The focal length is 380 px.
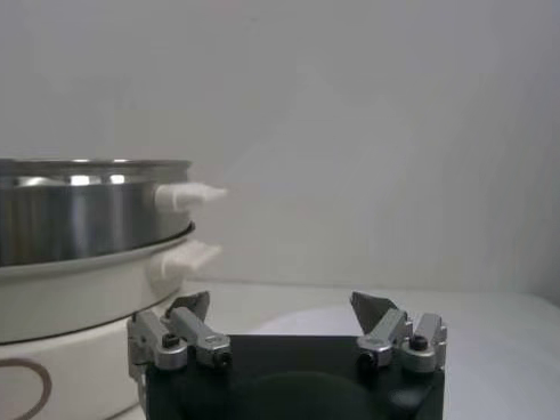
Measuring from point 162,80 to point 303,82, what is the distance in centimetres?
25.5

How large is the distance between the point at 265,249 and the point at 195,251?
1.146 feet

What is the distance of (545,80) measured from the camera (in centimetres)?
62.5

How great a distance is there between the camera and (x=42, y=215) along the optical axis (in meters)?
0.260

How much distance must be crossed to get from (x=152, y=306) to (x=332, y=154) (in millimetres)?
433

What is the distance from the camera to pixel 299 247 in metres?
0.692

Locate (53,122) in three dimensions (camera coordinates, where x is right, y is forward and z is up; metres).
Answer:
(-0.435, 0.704, 0.167)

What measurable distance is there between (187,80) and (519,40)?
55.3 cm

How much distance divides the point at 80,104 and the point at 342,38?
0.492 m

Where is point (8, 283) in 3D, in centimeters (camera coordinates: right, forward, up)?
(-18.9, 25.3, -5.1)

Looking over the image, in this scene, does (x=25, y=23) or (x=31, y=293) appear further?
(x=25, y=23)

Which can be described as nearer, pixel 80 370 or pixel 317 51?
pixel 80 370

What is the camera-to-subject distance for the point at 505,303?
2.057ft

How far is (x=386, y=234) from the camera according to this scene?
678 mm

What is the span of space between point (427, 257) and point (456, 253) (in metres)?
0.050

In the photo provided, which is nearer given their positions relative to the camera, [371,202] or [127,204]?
[127,204]

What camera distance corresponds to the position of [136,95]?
0.683 meters

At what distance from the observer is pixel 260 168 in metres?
0.682

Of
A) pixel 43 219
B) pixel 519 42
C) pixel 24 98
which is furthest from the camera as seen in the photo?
pixel 24 98

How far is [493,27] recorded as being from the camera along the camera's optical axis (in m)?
0.621

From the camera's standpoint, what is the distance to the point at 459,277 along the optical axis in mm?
678

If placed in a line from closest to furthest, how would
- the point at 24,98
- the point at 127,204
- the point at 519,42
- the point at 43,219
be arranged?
the point at 43,219 → the point at 127,204 → the point at 519,42 → the point at 24,98

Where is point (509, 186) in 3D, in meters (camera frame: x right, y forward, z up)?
(0.386, 0.651, 0.039)
